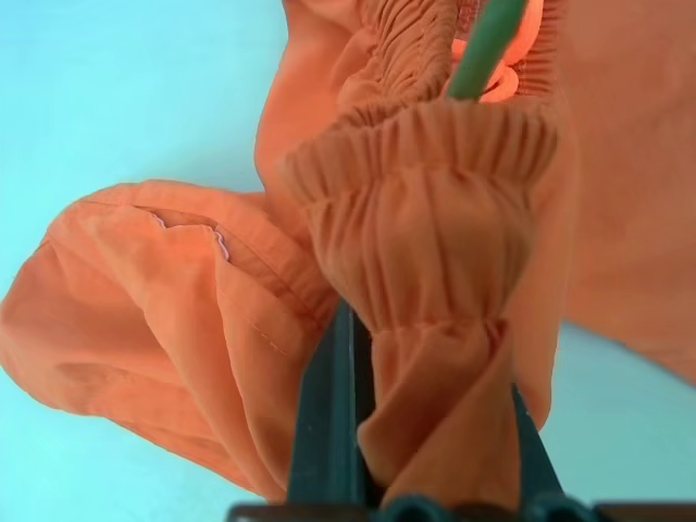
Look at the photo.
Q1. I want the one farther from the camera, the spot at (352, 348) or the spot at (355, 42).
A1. the spot at (355, 42)

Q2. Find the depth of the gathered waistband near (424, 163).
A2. approximately 60 millimetres

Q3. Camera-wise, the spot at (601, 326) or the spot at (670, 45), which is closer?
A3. the spot at (670, 45)

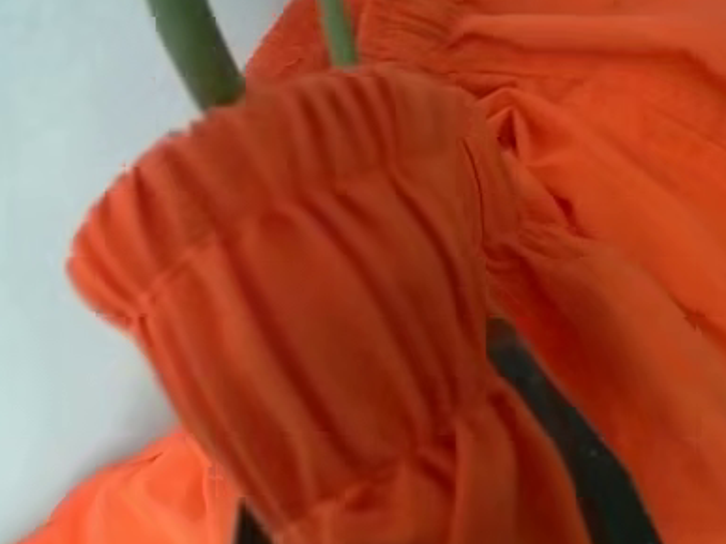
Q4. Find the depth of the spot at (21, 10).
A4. approximately 268 millimetres

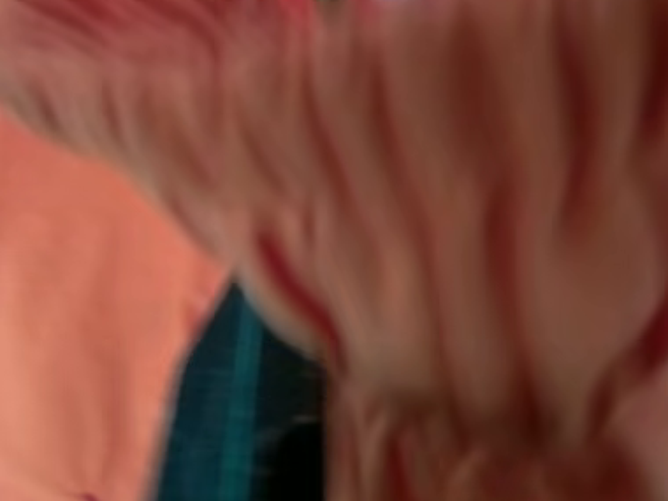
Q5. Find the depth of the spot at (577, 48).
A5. approximately 93 millimetres

